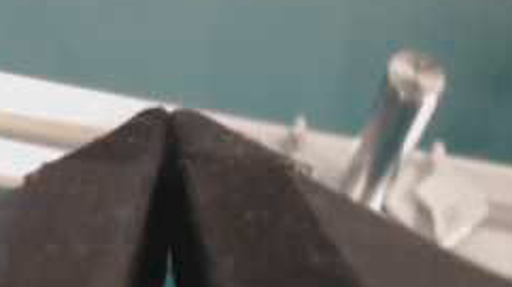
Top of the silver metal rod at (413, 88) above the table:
3.1 inches
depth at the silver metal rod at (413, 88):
11.0 inches
